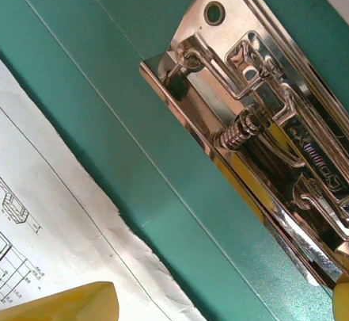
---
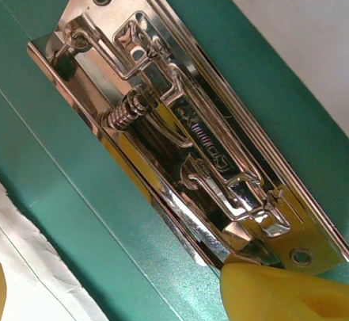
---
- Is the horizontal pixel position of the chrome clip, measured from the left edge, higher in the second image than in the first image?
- no
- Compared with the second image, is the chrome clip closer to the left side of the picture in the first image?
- no
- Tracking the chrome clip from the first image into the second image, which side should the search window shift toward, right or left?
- left
